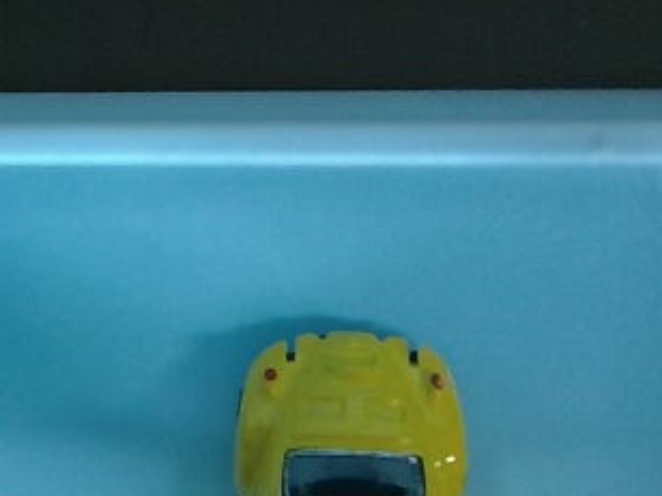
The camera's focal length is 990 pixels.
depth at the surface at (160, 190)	20 cm
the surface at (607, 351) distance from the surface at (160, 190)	10 cm
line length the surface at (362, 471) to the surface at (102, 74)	9 cm
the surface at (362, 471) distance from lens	19 cm
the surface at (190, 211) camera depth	20 cm
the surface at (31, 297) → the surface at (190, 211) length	4 cm
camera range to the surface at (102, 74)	20 cm
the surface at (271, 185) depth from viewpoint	20 cm
